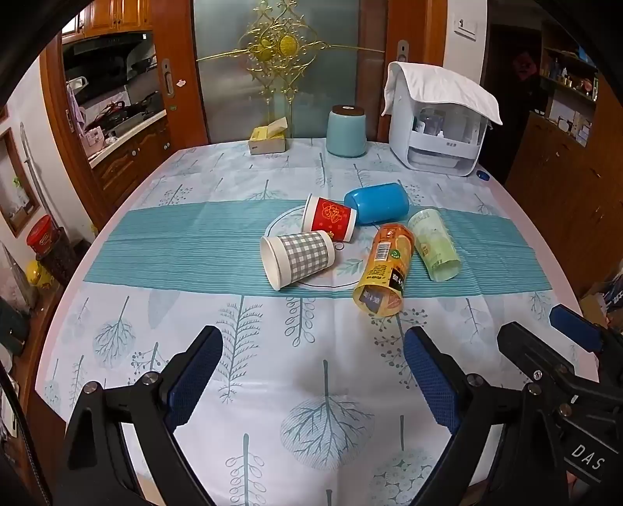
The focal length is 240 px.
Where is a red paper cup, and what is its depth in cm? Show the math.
Location: (330, 218)
Opposite edges: (302, 212), (354, 227)
Size in the image = sqrt((354 - 302)^2 + (227 - 212)^2) = 54 px
True size: about 8.2 cm
Depth = focal length * true size / size in the image = 240 * 8.2 / 54 = 36.4 cm
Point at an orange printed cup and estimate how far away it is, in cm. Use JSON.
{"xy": [386, 269], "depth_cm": 27.8}
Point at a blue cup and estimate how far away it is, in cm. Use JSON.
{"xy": [377, 202], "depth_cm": 38.8}
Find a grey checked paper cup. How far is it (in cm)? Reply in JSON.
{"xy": [298, 259], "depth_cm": 29.7}
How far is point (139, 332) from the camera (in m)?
0.275
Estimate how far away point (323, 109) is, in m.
0.688
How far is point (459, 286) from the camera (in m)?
0.331
